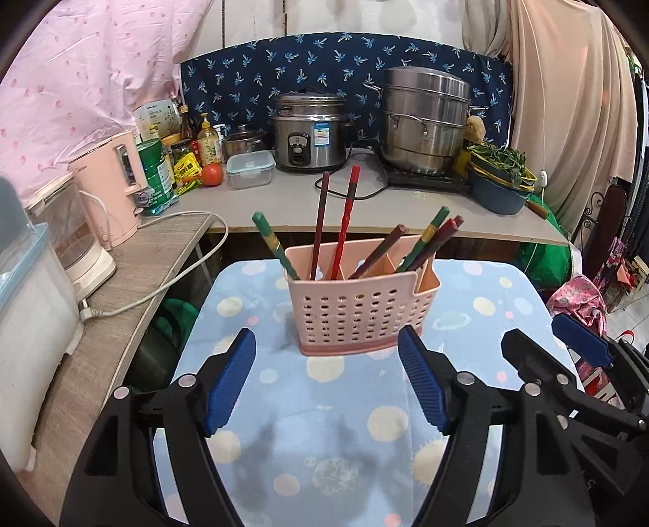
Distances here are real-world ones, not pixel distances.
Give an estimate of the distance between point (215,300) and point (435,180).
661 mm
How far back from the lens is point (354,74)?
761 mm
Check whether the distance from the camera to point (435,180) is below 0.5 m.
No
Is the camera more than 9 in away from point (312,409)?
Yes
